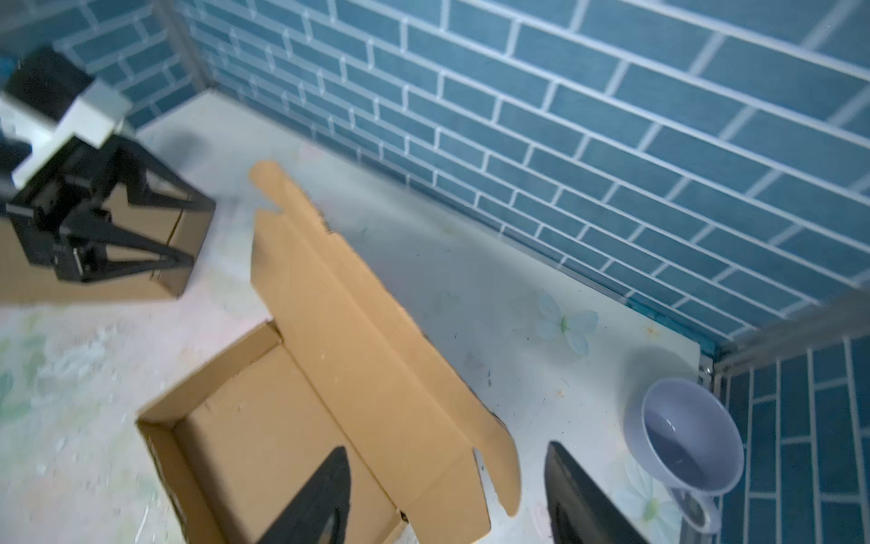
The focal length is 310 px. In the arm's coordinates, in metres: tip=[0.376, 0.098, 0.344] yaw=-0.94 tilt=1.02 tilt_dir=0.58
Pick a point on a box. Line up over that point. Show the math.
Box: pixel (336, 375)
Where the gripper would land: (421, 477)
Offset right in the picture ≈ -0.094 m
Offset up in the picture ≈ 0.091 m
Picture right, in the arm's axes = (cos(yaw), sin(yaw)) = (cos(-0.94), sin(-0.94)) = (0.590, -0.808)
Picture up, in the arm's axes = (-sin(yaw), cos(yaw)) = (0.808, 0.590)
Move = offset right × picture right + offset up × picture up = -0.094 × (0.590, -0.808) + 0.091 × (0.808, 0.590) = (0.018, 0.130) m
Goal = tip + move = (0.376, 0.098) + (0.018, 0.130) = (0.394, 0.228) m
Distance to move = √(0.018² + 0.130²) = 0.131 m
Already lined up (within 0.02 m)? 0.131 ≥ 0.02, so no
